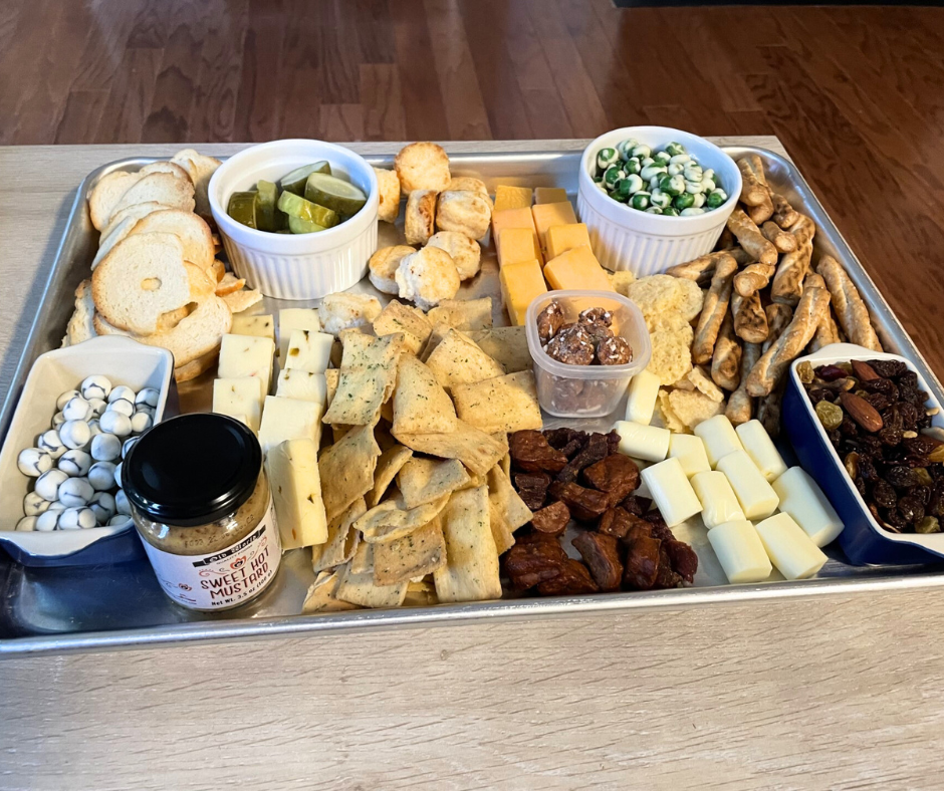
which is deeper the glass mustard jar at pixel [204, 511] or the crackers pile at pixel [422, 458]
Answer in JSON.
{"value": "crackers pile"}
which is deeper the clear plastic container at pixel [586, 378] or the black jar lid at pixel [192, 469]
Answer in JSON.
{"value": "clear plastic container"}
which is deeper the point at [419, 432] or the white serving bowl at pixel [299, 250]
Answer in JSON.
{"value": "white serving bowl at pixel [299, 250]"}
